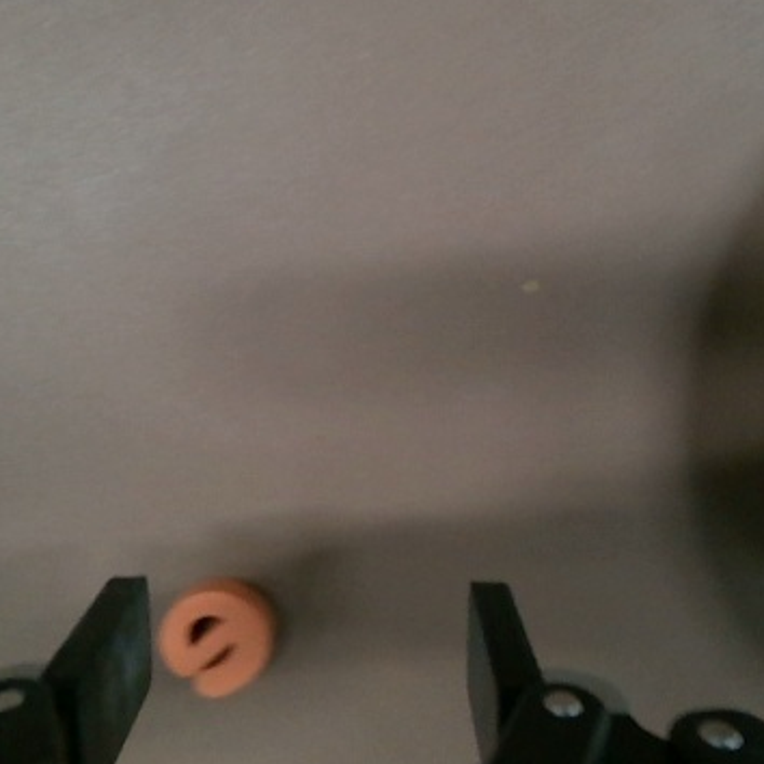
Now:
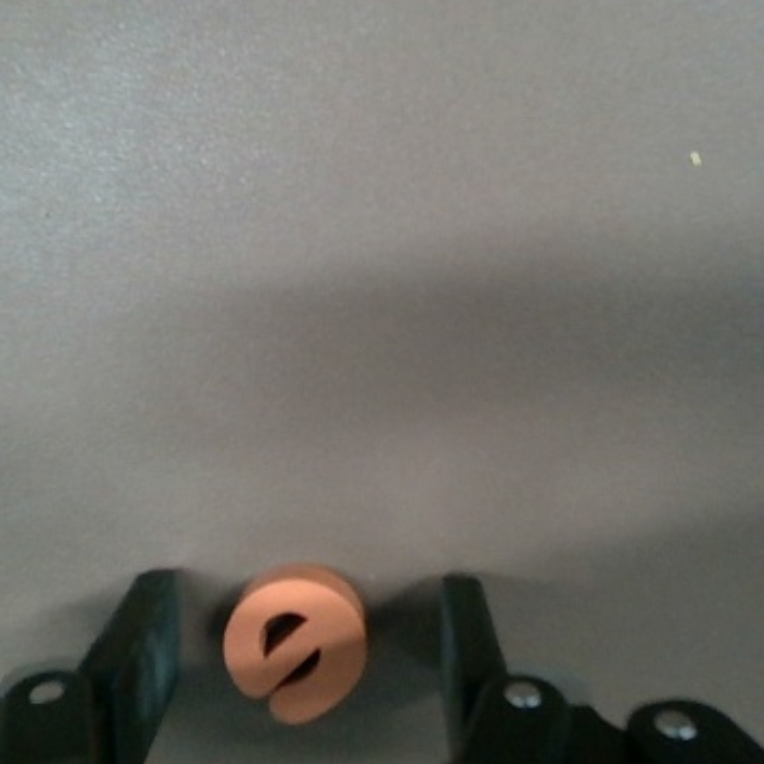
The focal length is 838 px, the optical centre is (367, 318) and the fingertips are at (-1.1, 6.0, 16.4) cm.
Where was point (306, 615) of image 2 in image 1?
[226, 618]
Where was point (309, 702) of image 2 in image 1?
[225, 680]
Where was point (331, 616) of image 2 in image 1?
[245, 619]
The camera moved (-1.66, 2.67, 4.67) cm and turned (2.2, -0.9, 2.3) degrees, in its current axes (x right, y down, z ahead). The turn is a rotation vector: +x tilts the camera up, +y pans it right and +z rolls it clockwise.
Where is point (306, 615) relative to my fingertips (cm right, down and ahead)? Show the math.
Same point in image 1: (226, 618)
Lens distortion: small
Without the rotation = (226, 618) rotated by (-2.2, 0.9, -2.3) degrees = (250, 659)
Shift in x = 250 - 306 = -56 px
Pixels from centre = 250 - 367 = -117 px
Depth = (focal length * move right - pixels from centre * move ahead) / shift = (838 * (-1.66) - (-117) * 4.67) / (-56) = (-1391.08 - (-546.39)) / (-56) = -844.69 / (-56) = 15.1 cm
Right of the camera = (x - centre x) * depth / focal length = (306 - 367) * 15.1 / 838 = -1.1 cm
Down from the camera = (y - centre y) * depth / focal length = (615 - 318) * 15.1 / 838 = 5.4 cm
From the fingertips = (right, down, depth) - fingertips = (-1.1, 5.4, 15.1) - (-1.1, 6.0, 16.4) = (0.0, -0.6, -1.3) cm
Between the fingers? yes
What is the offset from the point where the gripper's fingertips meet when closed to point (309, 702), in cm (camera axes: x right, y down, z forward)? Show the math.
Same point in image 1: (225, 680)
Lens distortion: small
Without the rotation = (225, 680) rotated by (-2.2, 0.9, -2.3) degrees = (252, 723)
Shift in x = 252 - 309 = -57 px
Pixels from centre = 252 - 367 = -115 px
Depth = (focal length * move right - pixels from centre * move ahead) / shift = (838 * (-1.66) - (-115) * 4.67) / (-57) = (-1391.08 - (-537.05)) / (-57) = -854.03 / (-57) = 15.0 cm
Right of the camera = (x - centre x) * depth / focal length = (309 - 367) * 15.0 / 838 = -1.0 cm
Down from the camera = (y - centre y) * depth / focal length = (702 - 318) * 15.0 / 838 = 6.9 cm
From the fingertips = (right, down, depth) - fingertips = (-1.0, 6.9, 15.0) - (-1.1, 6.0, 16.4) = (0.1, 0.9, -1.4) cm
Between the fingers? yes
